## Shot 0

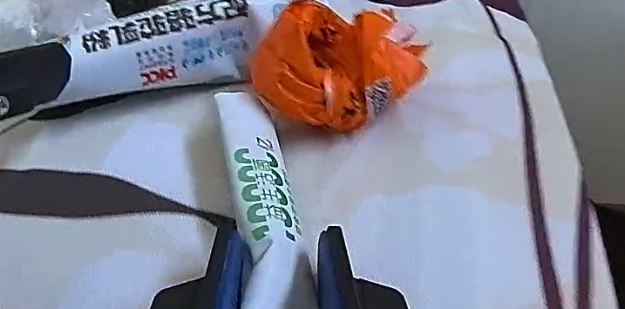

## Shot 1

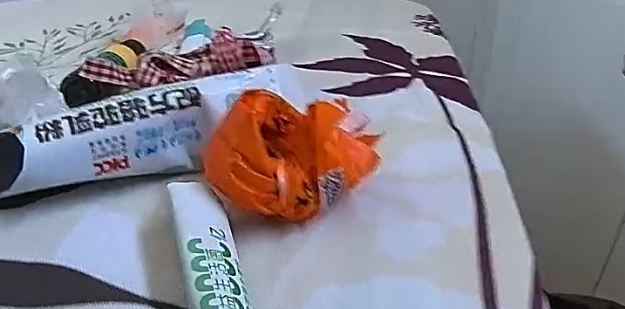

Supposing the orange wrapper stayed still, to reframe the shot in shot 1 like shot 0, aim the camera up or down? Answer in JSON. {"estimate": "down"}
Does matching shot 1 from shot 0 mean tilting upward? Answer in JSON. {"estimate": "yes"}
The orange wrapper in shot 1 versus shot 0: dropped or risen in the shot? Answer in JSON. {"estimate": "dropped"}
